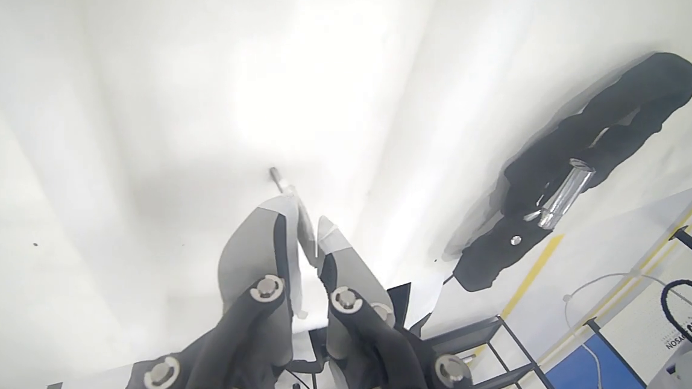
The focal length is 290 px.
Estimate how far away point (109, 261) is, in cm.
17.0
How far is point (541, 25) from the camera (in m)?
0.141
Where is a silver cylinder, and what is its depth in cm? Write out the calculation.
Location: (553, 210)
Endpoints: (544, 229), (584, 162)
Span in the image = √((584 - 544)² + (229 - 162)²) = 78 px
Real span ≈ 5.1 cm
Distance from the camera = focal length × real span / span in the image = 290 × 5.1 / 78 = 19.0 cm
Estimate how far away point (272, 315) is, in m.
0.085
